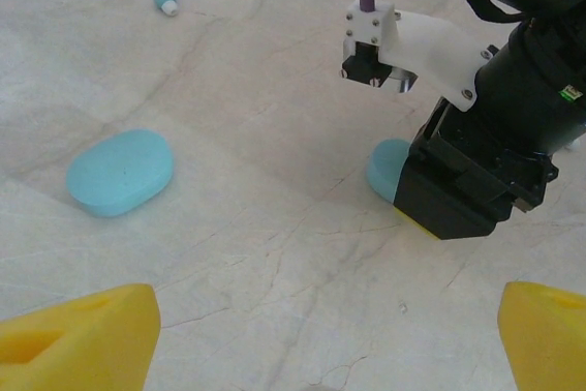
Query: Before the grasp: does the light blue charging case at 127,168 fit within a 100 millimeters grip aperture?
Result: Yes
